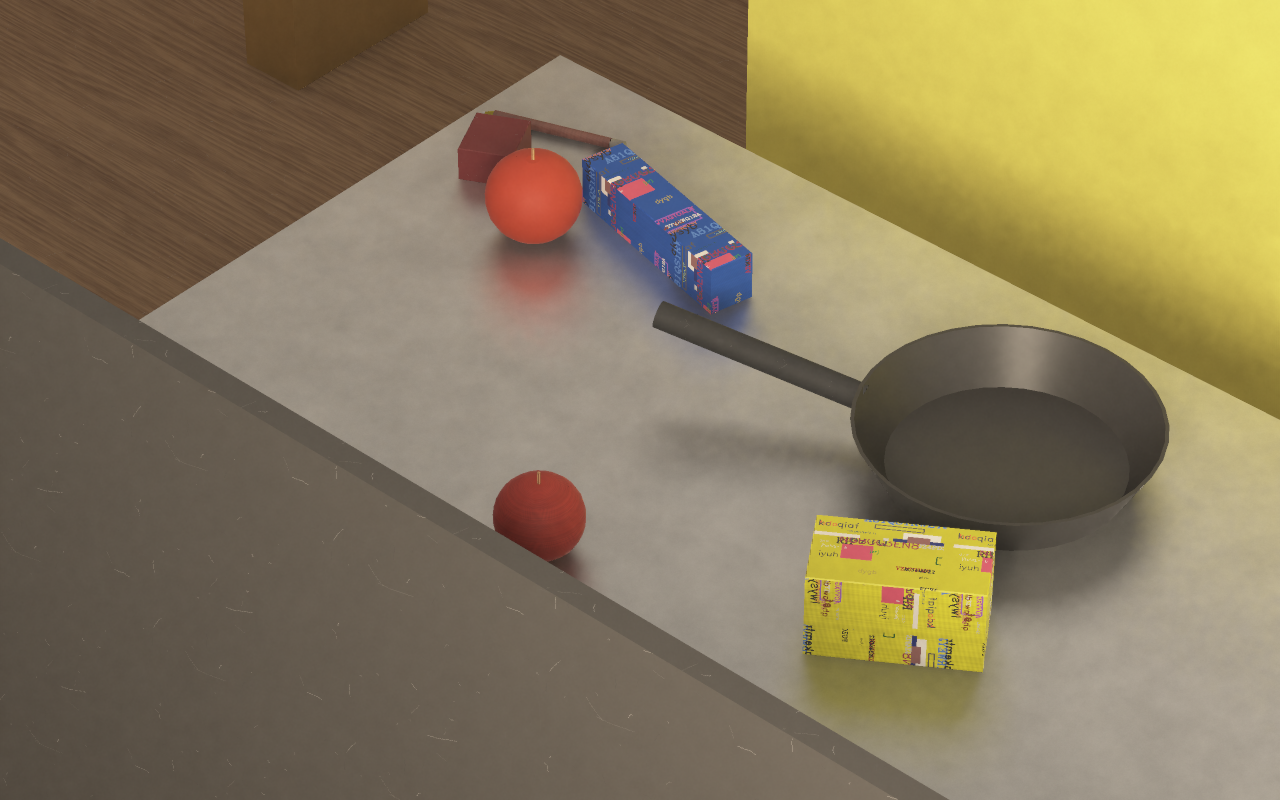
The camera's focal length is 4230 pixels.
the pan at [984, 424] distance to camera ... 3.24 m
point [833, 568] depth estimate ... 3.01 m
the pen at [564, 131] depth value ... 3.54 m
